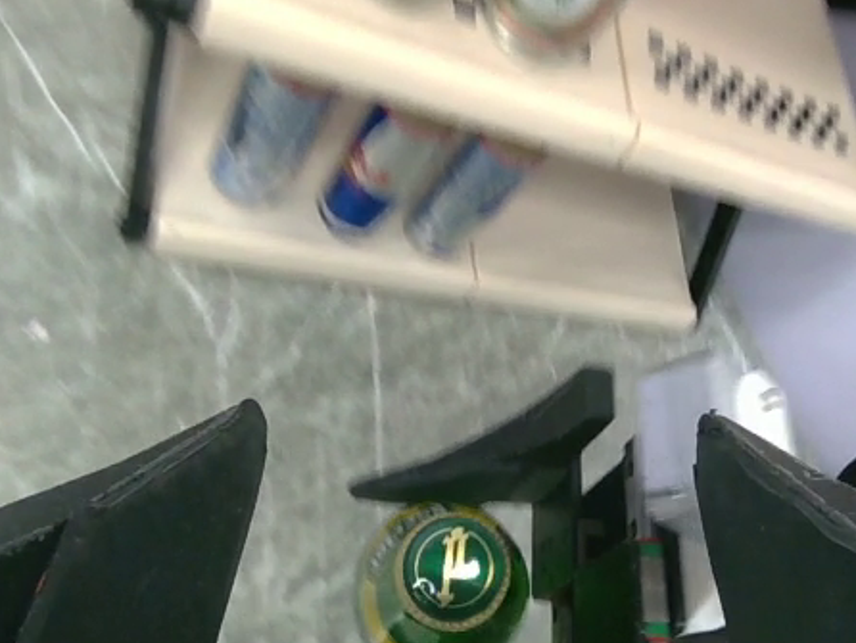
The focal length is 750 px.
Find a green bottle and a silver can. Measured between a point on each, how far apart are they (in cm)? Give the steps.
Green bottle: at (440, 572), depth ≈ 23.9 cm
Silver can: at (486, 171), depth ≈ 47.8 cm
Offset in the image plane ≈ 18.1 cm
Depth offset = 47.8 - 23.9 = 23.9 cm
Distance = sqrt(offset in the image plane^2 + depth offset^2) = sqrt(18.1^2 + 23.9^2) = 30.0 cm
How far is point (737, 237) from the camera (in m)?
0.789
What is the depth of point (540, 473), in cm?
28.0
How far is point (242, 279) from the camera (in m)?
0.513
